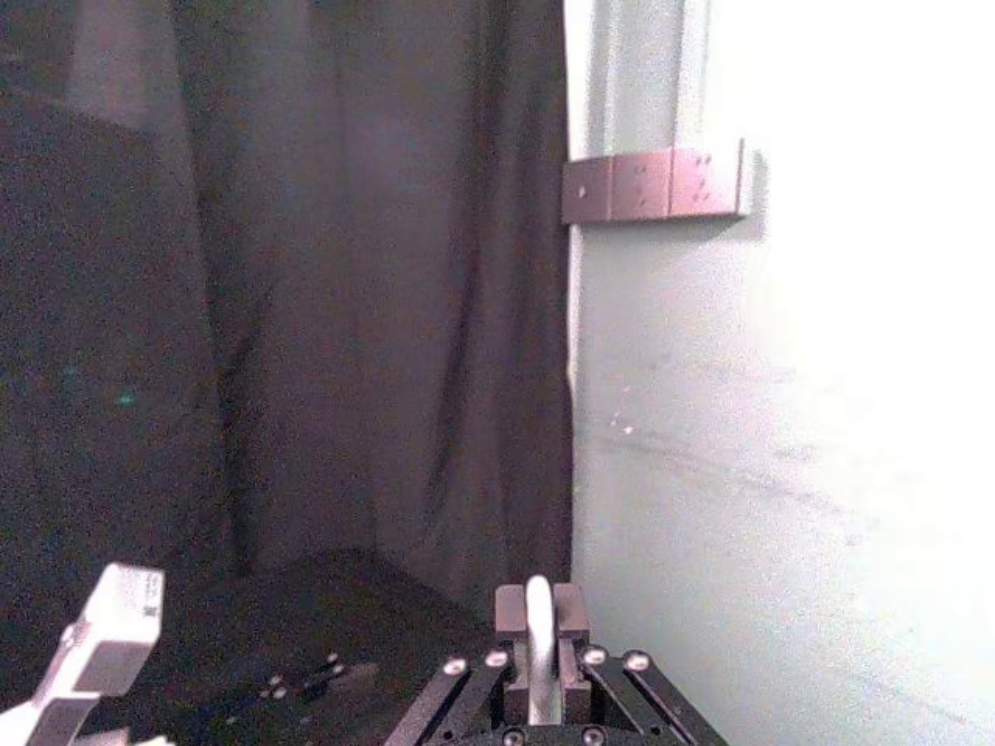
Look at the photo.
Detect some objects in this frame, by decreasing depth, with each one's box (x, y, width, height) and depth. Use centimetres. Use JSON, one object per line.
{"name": "black curtain", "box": [0, 0, 571, 662], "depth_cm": 75.6}
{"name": "brown wall bracket", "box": [561, 140, 191, 84], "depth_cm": 75.2}

